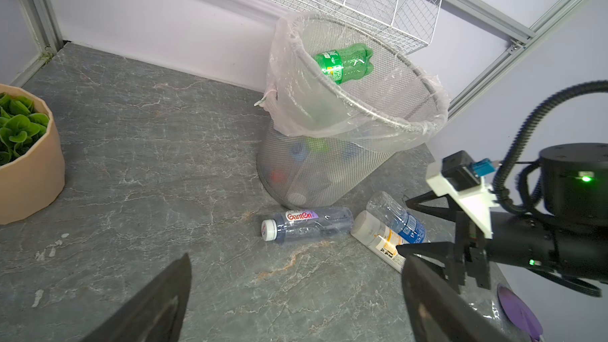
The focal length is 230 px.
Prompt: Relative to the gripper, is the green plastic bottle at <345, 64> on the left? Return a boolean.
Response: false

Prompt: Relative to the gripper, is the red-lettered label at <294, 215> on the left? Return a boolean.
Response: false

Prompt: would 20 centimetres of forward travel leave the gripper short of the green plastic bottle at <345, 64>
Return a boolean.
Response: true

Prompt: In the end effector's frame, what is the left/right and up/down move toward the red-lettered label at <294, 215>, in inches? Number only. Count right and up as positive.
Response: 0.4, -7.8

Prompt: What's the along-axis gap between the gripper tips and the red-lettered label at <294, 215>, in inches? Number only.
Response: 9.7

